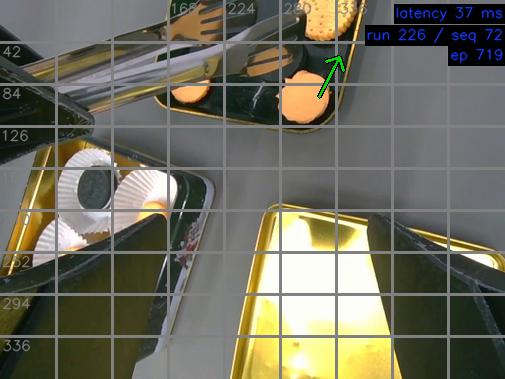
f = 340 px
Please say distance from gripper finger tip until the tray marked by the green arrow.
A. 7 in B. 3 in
A.
